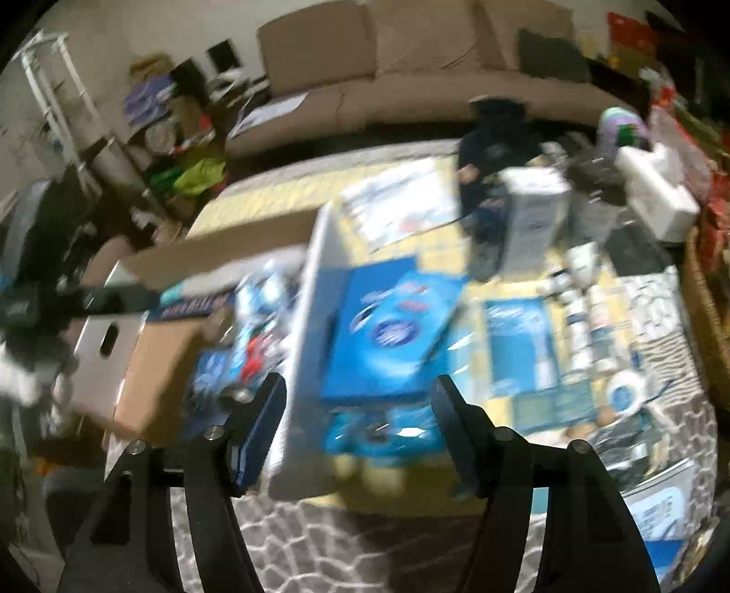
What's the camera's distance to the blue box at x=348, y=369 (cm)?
21.2cm
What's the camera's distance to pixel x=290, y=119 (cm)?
89.5cm
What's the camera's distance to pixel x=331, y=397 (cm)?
20.1cm
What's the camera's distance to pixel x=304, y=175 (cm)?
53.4cm
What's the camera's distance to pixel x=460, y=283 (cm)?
24.0cm
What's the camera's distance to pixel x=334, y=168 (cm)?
52.5cm
